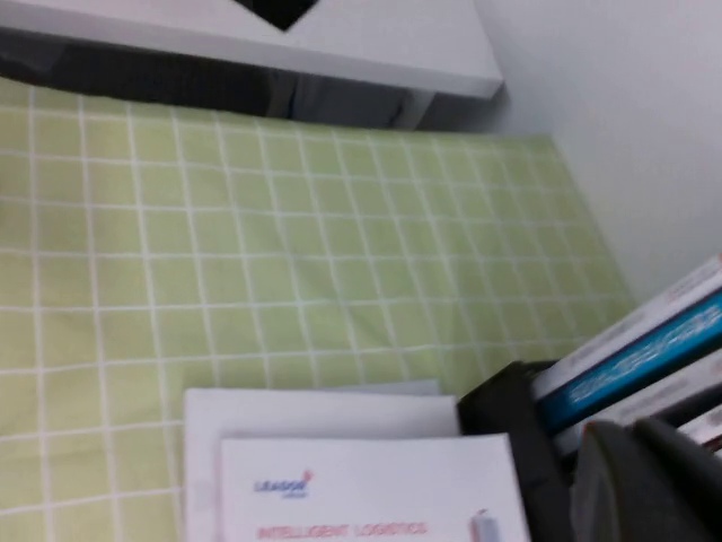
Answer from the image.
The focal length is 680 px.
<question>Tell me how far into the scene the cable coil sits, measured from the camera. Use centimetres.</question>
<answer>not in the image</answer>
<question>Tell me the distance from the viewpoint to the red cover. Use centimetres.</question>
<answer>not visible</answer>
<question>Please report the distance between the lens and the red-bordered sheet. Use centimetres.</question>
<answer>can't see any red-bordered sheet</answer>
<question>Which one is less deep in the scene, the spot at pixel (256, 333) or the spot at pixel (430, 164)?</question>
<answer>spot at pixel (256, 333)</answer>
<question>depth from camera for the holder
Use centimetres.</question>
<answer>52.6</answer>
